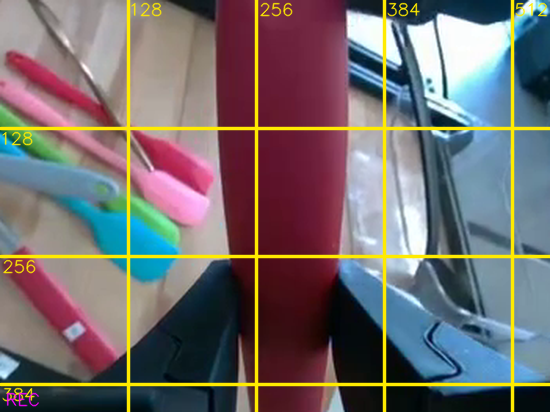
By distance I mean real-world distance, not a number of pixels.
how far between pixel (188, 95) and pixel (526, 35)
360.9 centimetres
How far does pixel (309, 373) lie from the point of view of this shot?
10.2 centimetres
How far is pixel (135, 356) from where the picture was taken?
6.5 centimetres
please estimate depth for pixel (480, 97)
295.5 centimetres
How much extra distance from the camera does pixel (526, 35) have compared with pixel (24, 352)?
317.0 centimetres
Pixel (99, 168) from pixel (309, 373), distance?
35.4 centimetres
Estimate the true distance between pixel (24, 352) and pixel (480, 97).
303.1 centimetres
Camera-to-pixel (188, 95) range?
51.3 centimetres
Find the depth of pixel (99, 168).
41.4 centimetres
